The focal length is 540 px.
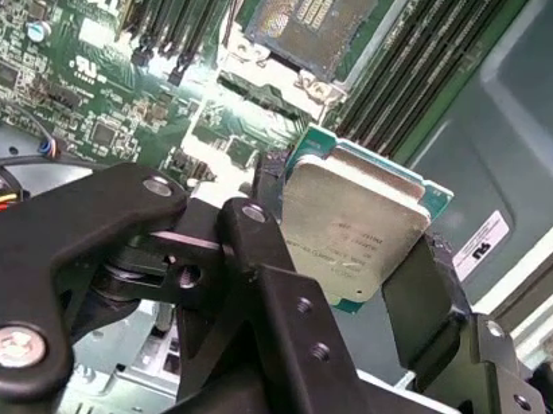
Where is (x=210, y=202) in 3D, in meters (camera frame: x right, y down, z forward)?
(-0.015, -0.001, 0.123)

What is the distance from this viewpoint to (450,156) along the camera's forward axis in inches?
10.80

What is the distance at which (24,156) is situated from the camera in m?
0.317

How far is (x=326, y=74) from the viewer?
0.947 feet

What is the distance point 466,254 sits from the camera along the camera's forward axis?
0.724 ft

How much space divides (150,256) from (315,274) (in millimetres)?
66

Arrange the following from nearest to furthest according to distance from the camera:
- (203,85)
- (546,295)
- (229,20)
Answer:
1. (546,295)
2. (229,20)
3. (203,85)

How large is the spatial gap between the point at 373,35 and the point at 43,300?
24.6cm

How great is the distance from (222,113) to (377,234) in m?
0.180

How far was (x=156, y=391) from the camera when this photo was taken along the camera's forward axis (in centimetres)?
31.5

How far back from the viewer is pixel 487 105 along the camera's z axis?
263 millimetres

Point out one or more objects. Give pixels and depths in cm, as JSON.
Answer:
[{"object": "cpu", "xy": [355, 235], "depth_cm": 15.0}]

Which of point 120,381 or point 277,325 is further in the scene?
point 120,381

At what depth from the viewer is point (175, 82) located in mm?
299

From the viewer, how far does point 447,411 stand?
9.2 centimetres

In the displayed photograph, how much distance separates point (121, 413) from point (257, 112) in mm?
201

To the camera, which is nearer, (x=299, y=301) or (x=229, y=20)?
(x=299, y=301)

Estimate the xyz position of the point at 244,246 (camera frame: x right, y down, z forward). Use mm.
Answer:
(-6, 8, 101)
